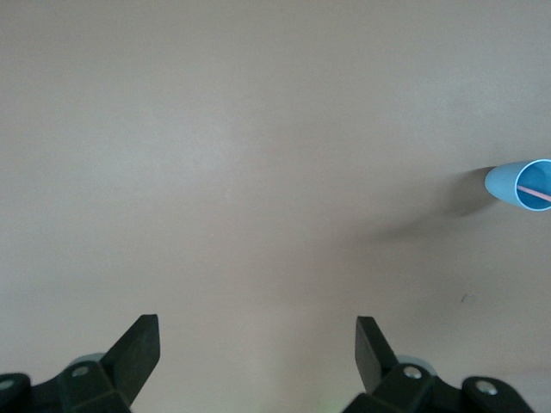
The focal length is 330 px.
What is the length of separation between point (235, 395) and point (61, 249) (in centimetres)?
46.1

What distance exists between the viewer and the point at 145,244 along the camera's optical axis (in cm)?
64.8

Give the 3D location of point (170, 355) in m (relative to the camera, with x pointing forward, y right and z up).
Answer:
(0.682, -0.221, -0.299)

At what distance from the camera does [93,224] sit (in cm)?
64.7

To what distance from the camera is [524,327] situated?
0.64 meters

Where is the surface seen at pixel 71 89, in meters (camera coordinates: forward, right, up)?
(0.611, -0.381, 0.222)

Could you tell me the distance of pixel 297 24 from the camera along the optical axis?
0.58 meters

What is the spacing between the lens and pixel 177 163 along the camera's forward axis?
62.2 cm

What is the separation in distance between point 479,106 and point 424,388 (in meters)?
0.62

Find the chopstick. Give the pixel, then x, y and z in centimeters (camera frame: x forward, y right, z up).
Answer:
(535, 194), at (52.3, 40.7, 2.6)

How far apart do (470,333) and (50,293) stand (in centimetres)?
84.3

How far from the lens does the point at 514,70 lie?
57.0 centimetres

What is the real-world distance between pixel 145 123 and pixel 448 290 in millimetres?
652

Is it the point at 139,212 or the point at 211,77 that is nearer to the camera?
the point at 211,77

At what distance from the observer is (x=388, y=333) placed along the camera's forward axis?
0.65 m

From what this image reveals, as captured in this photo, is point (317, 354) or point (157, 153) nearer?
point (157, 153)

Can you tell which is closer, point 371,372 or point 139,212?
point 371,372

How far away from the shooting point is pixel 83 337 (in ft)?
2.25
